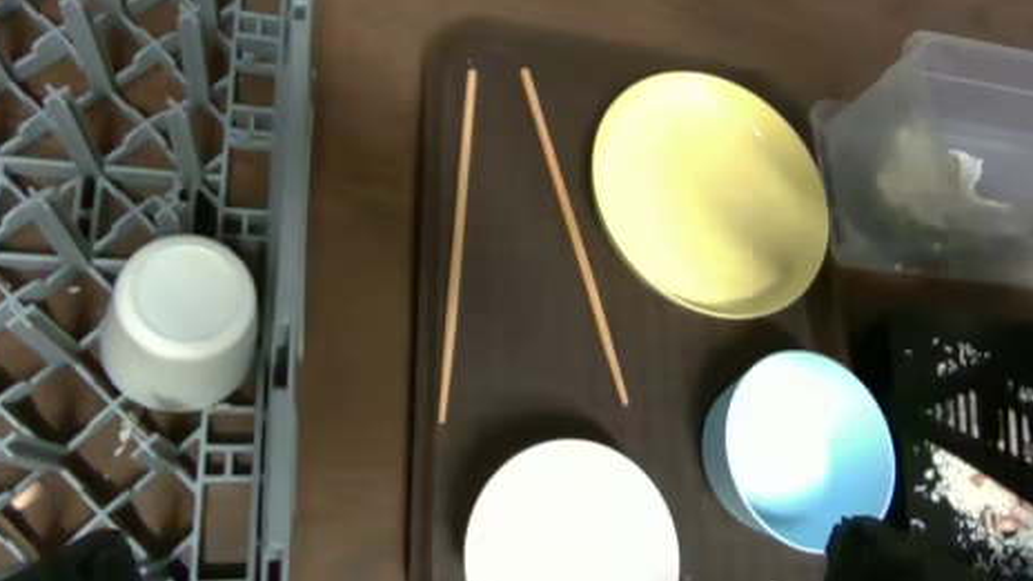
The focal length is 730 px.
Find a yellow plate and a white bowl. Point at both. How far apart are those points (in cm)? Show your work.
Yellow plate: at (713, 205), depth ~ 51.6 cm
White bowl: at (183, 312), depth ~ 30.4 cm
Difference across the image ~ 30.3 cm
Depth difference = 51.6 - 30.4 = 21.2 cm
Straight-line distance = sqrt(difference across the image**2 + depth difference**2) = sqrt(30.3**2 + 21.2**2) = 37.0 cm
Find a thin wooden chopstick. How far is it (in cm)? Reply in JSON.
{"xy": [544, 136], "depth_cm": 49.5}
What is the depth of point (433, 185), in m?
0.463
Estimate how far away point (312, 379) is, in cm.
41.3
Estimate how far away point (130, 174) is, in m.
0.398
